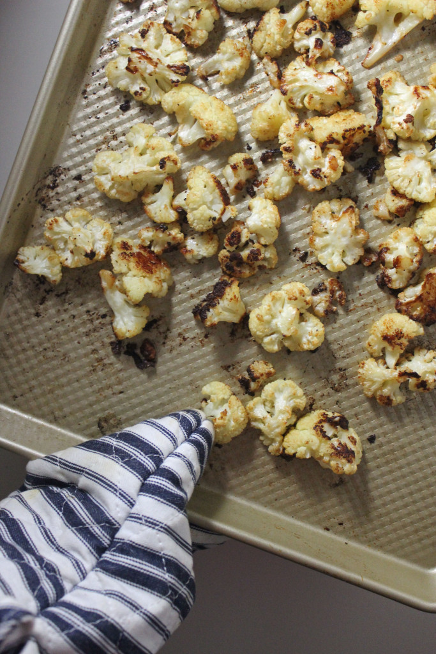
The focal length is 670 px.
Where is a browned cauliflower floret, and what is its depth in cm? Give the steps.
Pixel: (148, 63)
Opposite edges: (115, 87), (178, 38)
Size in pixels = √((178 − 115)² + (87 − 38)²) = 80 px
Actual size ≈ 5.5 cm
Distance from the camera = focal length × actual size / size in pixels = 670 × 5.5 / 80 = 46.1 cm
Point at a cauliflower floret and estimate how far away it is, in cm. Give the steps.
Pixel: (135, 165)
Opposite edges: (97, 187), (170, 144)
Size in pixels = √((170 − 97)² + (187 − 144)²) = 85 px
Actual size ≈ 5.8 cm
Distance from the camera = focal length × actual size / size in pixels = 670 × 5.8 / 85 = 45.7 cm
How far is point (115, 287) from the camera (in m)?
0.463
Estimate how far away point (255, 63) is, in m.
0.462
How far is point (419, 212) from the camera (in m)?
0.451
